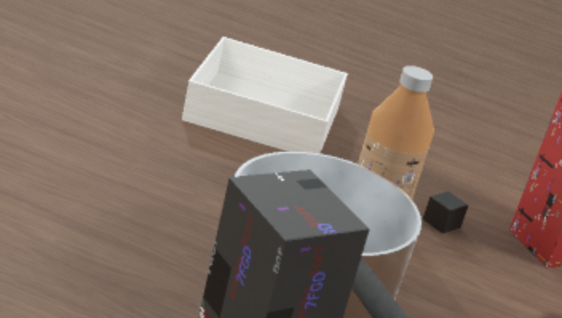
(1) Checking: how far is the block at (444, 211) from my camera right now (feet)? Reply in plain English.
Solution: The camera is 3.6 feet from the block at (444, 211).
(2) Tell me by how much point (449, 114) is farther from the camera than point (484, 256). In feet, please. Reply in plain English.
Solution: 1.0 feet.
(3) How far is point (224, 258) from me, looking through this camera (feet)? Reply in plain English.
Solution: 2.3 feet, roughly.
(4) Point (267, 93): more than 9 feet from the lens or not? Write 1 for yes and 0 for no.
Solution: 0
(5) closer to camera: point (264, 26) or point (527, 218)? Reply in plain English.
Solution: point (527, 218)
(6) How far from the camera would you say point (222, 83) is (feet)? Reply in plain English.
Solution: Looks like 4.3 feet.
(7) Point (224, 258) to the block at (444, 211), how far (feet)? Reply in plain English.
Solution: Looks like 1.4 feet.
